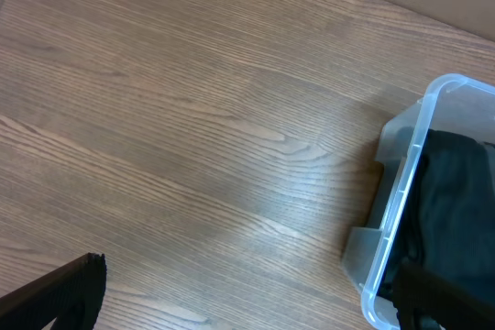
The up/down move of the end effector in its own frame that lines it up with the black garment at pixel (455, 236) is 0.14 metres down.
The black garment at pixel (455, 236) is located 0.32 metres from the end effector's fingertips.
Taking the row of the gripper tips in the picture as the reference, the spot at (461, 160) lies above it.
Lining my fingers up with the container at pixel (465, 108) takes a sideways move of 0.25 metres to the right.
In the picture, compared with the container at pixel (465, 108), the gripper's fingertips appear lower.
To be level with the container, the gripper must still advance 0.27 metres.
